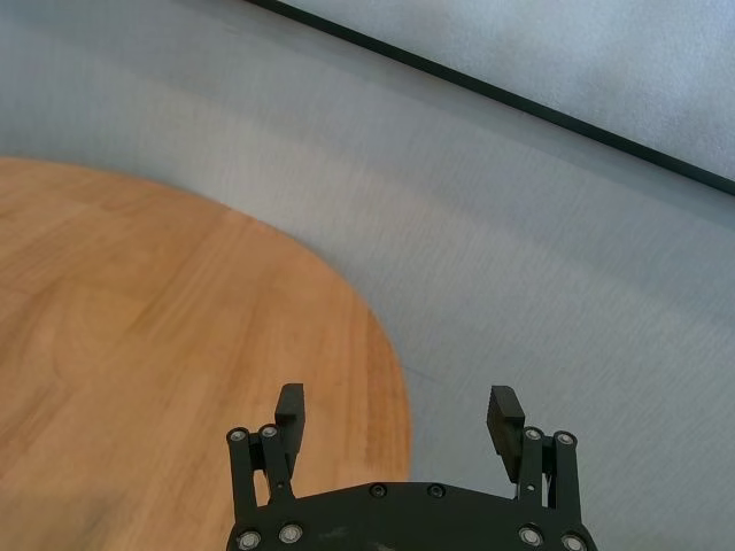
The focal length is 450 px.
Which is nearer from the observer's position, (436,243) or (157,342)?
(157,342)

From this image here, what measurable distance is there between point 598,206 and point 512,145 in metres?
0.11

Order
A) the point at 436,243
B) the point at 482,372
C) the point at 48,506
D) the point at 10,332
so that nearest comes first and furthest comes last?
the point at 48,506 → the point at 10,332 → the point at 436,243 → the point at 482,372

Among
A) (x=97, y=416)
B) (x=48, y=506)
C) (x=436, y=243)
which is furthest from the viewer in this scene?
(x=436, y=243)

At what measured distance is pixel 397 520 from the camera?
4.14 inches

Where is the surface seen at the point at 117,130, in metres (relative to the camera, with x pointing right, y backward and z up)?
(-0.331, -0.595, 0.196)

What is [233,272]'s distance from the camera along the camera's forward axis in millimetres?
468

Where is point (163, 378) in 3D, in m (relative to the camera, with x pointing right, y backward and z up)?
(-0.146, -0.322, -0.072)

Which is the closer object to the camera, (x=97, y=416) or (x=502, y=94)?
(x=97, y=416)

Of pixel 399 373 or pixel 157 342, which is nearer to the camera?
pixel 157 342

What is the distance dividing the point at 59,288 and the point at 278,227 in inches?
10.86

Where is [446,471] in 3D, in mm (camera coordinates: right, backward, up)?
(119, -684, -293)

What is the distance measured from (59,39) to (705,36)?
709 mm

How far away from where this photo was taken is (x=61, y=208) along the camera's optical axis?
0.46 meters

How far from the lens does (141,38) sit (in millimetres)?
537

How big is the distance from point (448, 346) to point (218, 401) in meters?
0.35

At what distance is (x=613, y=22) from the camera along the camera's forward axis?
1.316 feet

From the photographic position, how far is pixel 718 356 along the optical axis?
511mm

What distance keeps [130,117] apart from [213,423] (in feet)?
1.51

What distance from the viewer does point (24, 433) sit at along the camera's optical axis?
0.26 metres

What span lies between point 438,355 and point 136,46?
0.54 meters

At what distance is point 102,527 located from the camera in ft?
0.75

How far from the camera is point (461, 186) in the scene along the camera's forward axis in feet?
1.68
